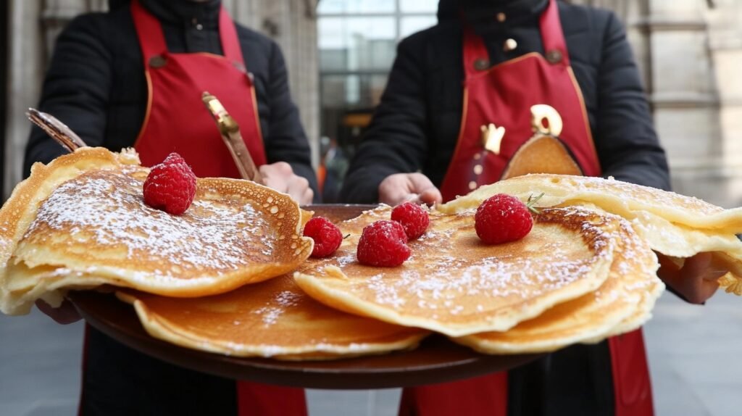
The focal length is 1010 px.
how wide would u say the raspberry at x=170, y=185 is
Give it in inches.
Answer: 1.0 inches
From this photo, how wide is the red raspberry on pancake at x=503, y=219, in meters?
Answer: 0.030 meters
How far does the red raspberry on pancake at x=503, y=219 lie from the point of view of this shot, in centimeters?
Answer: 46.1 centimeters
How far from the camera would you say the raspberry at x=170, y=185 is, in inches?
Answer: 18.5 inches
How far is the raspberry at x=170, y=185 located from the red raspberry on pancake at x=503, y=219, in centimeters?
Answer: 15.6 centimeters
